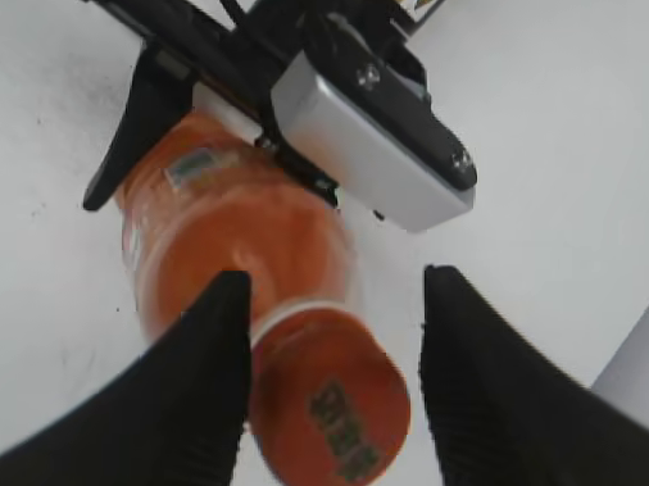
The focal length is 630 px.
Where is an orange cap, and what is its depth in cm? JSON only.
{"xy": [328, 398], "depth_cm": 10.9}
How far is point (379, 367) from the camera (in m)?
0.11
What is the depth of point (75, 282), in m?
0.32
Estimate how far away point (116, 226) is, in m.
0.32
